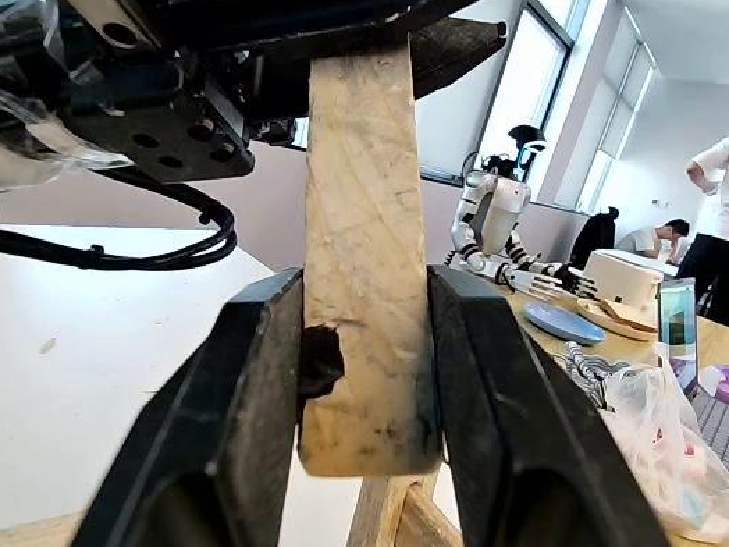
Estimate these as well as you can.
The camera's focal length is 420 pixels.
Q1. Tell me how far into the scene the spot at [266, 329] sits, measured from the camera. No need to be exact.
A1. ~7cm

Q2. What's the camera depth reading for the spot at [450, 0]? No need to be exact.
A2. ~11cm

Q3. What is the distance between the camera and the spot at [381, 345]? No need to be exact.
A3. ~9cm

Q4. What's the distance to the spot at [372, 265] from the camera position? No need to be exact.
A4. ~9cm

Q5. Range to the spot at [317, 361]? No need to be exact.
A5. ~9cm

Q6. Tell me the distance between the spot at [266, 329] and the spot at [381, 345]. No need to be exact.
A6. ~3cm

